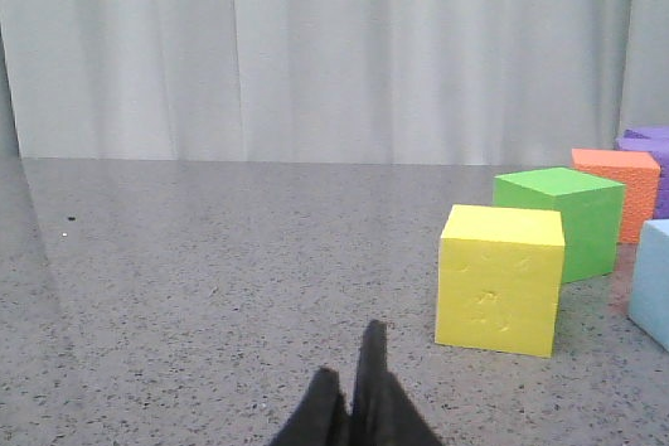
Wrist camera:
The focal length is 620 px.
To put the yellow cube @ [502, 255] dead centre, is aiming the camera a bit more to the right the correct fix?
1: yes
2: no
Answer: 1: yes
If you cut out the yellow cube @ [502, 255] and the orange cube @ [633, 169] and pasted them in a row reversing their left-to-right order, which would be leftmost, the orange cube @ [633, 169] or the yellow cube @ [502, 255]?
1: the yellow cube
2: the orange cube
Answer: 2: the orange cube
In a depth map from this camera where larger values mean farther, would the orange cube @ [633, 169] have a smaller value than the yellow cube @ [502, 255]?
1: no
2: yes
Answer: 1: no
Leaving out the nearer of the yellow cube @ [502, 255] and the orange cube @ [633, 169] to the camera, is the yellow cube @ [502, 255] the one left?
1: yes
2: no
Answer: 2: no
